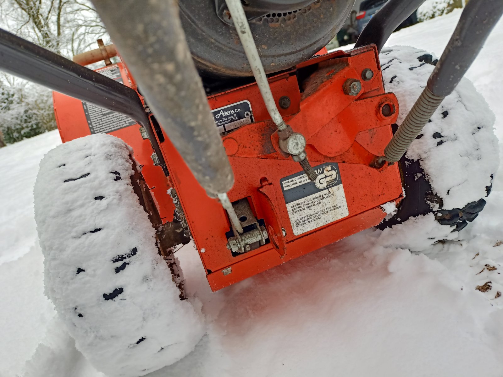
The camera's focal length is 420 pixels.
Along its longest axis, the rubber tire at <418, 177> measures 36 centimeters.
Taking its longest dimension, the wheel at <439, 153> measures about 33 centimeters.
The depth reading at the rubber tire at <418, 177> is 75 centimeters.
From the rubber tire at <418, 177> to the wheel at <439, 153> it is 5 centimeters.
